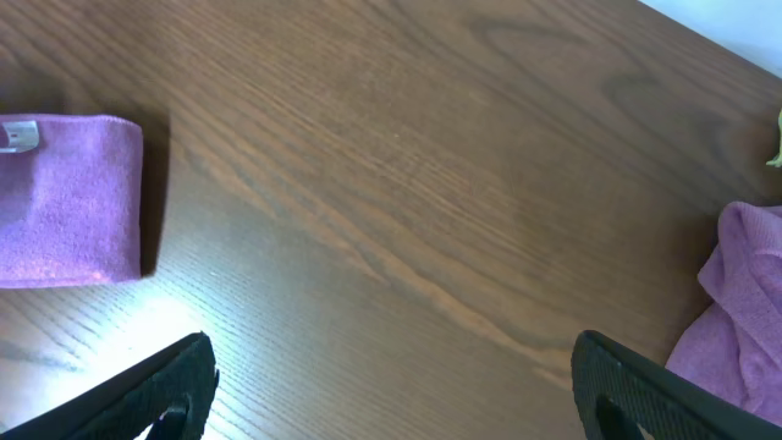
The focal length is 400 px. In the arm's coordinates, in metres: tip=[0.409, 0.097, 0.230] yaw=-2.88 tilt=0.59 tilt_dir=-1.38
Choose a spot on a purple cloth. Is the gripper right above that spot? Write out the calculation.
Purple cloth: pixel (71, 181)
Spot straight below the gripper: (375, 305)
Error right in the picture ≈ -0.224 m
Error up in the picture ≈ 0.090 m
Picture right, in the arm's axes = (cos(yaw), sin(yaw)) = (cos(-2.88), sin(-2.88)) = (-0.966, -0.259)
Picture up, in the arm's axes = (-sin(yaw), cos(yaw)) = (0.259, -0.966)
Move = error right * picture right + error up * picture up = -0.224 * (-0.966, -0.259) + 0.090 * (0.259, -0.966) = (0.240, -0.029) m
New position = tip + move = (0.409, 0.097) + (0.240, -0.029) = (0.649, 0.068) m
Distance to move = sqrt(0.240^2 + (-0.029)^2) = 0.242 m
Lined up (within 0.02 m)? 0.242 >= 0.02, so no
